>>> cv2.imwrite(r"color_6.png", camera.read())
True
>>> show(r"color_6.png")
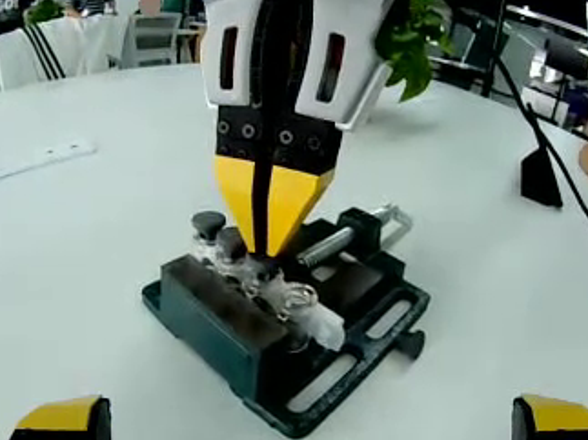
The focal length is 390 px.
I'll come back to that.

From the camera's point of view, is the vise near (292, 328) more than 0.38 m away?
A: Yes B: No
B
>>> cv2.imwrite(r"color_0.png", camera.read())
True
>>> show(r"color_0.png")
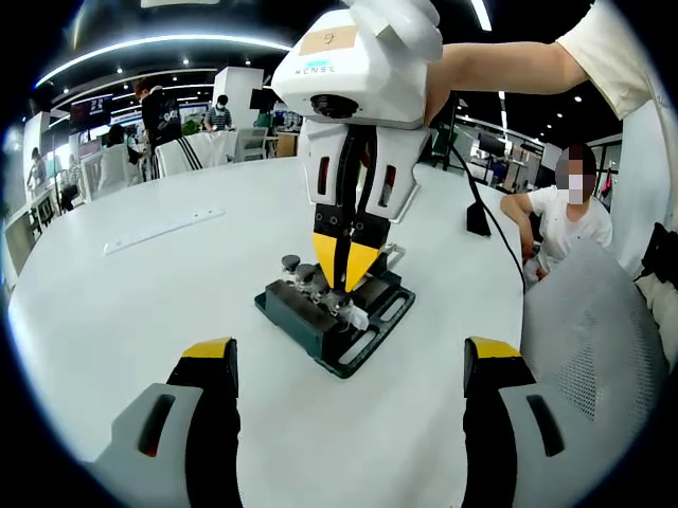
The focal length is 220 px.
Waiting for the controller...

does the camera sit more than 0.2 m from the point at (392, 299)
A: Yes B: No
A
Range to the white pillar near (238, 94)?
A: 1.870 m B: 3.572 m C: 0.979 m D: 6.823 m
B
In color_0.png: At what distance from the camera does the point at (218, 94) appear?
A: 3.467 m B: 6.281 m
A
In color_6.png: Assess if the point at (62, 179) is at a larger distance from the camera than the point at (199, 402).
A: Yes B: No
A
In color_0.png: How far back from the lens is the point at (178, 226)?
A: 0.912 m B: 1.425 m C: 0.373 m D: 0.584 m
C
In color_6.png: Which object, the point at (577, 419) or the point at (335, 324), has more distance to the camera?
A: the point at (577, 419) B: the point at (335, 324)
B
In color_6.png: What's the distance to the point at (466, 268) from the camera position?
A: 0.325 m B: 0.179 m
A
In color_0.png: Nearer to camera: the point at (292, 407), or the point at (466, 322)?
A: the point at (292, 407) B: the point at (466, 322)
A
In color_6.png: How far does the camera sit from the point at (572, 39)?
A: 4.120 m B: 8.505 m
A
